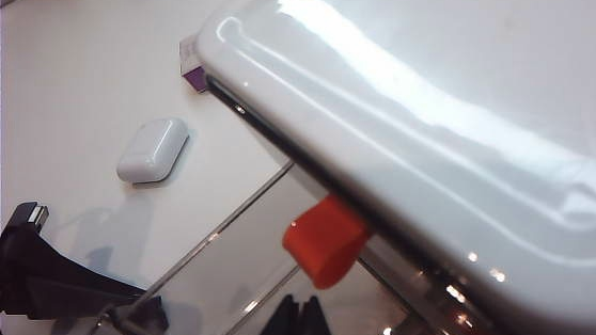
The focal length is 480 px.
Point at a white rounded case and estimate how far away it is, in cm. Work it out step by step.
Location: (154, 150)
Edge pixels: (134, 184), (173, 117)
Span in the image = sqrt((173 - 134)^2 + (184 - 117)^2) = 78 px
Physical span: about 5.7 cm
Depth = focal length * physical span / span in the image = 480 * 5.7 / 78 = 35.1 cm
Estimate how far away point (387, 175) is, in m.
0.080
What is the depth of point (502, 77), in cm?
8.5
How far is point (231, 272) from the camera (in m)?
0.285
